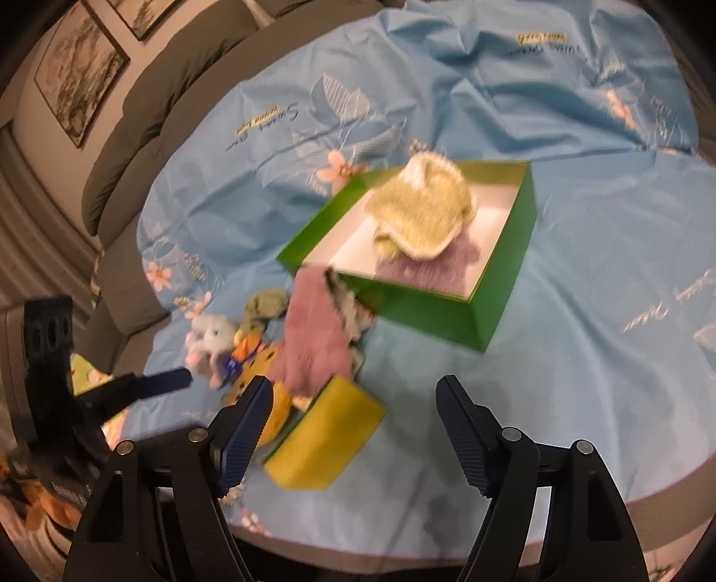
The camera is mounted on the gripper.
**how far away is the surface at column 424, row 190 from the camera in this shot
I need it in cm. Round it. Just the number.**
22

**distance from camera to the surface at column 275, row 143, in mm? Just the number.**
407

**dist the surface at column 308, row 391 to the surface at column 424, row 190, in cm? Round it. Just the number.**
20

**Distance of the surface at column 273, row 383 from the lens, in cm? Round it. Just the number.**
25

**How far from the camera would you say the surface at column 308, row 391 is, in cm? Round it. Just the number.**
23

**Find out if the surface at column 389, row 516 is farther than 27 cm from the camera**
no

